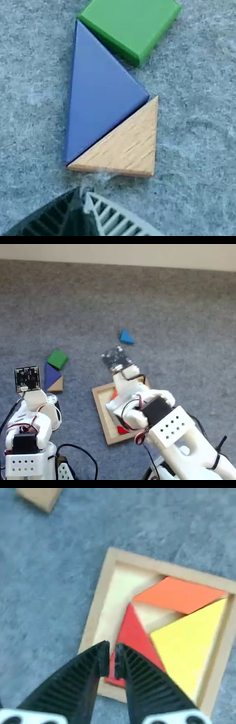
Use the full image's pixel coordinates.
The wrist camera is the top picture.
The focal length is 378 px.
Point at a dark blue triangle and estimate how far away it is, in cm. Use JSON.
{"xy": [98, 97], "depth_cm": 15.1}
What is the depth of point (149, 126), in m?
0.149
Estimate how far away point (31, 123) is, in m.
0.150
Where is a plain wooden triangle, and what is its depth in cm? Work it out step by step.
Position in the image: (127, 151)
Edge pixels: (111, 130), (147, 176)
Size in the image = √((147 − 111)² + (176 − 130)²) = 58 px
Physical size ≈ 2.2 cm
Distance = focal length × physical size / size in the image = 378 × 2.2 / 58 = 14.3 cm
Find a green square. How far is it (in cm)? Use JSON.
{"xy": [130, 13], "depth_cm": 16.0}
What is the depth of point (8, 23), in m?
0.162
